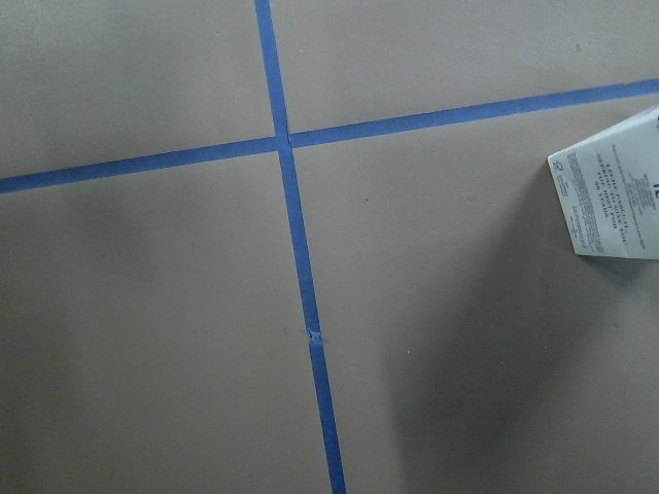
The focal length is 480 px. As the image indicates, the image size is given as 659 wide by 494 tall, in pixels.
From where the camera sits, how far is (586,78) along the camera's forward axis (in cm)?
31.9

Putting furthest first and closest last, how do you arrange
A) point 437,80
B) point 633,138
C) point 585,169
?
point 437,80 → point 585,169 → point 633,138

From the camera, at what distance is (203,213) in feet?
1.057

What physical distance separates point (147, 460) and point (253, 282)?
0.143 m

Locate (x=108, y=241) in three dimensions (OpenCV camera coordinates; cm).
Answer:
(-14.9, -0.6, 32.3)

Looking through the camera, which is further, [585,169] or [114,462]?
[114,462]

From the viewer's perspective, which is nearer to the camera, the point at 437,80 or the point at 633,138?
the point at 633,138

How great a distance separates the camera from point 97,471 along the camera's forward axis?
1.077ft

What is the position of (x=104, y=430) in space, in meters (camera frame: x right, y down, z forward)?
(-0.154, 0.124, 0.327)

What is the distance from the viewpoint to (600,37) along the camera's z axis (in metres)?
0.318

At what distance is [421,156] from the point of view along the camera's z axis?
321 mm

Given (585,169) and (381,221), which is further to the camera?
(381,221)

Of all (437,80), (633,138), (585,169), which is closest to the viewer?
(633,138)

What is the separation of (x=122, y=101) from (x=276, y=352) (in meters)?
0.198

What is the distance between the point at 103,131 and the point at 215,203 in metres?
0.089

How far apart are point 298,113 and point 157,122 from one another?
94mm

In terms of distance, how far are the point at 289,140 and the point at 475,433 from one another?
0.236 m

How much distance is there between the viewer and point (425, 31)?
0.317m

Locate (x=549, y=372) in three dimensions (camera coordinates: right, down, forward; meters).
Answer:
(0.150, 0.084, 0.327)

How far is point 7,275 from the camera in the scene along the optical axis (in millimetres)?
323

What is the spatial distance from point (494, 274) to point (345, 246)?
0.103 m

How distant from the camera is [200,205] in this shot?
322mm

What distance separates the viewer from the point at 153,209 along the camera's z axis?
32.2 cm
